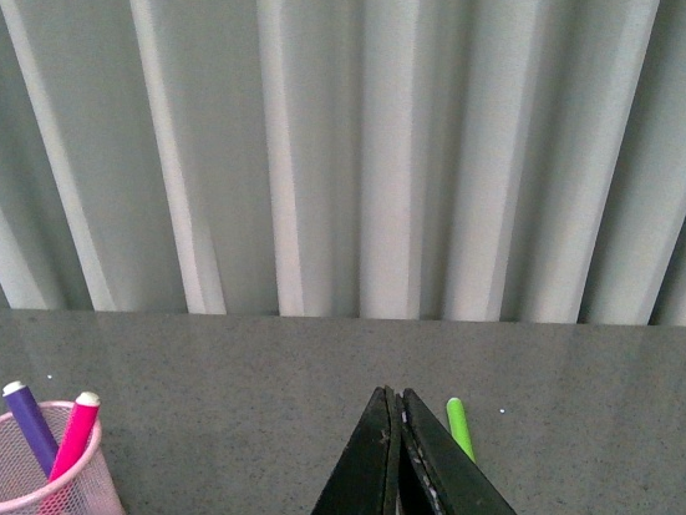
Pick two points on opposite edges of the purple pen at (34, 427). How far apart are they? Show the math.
Physical span: about 6.0 cm
Endpoints: (10, 383), (52, 461)
Apparent span = sqrt((52 - 10)^2 + (461 - 383)^2) = 89 px
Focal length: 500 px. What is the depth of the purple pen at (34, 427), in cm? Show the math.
Distance from the camera = focal length * physical span / apparent span = 500 * 6.0 / 89 = 33.7 cm
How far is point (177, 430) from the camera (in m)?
0.466
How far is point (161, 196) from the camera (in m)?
0.630
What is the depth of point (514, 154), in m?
0.526
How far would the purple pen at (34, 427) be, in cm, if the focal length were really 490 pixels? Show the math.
Distance from the camera = focal length * physical span / apparent span = 490 * 6.0 / 89 = 33.0 cm
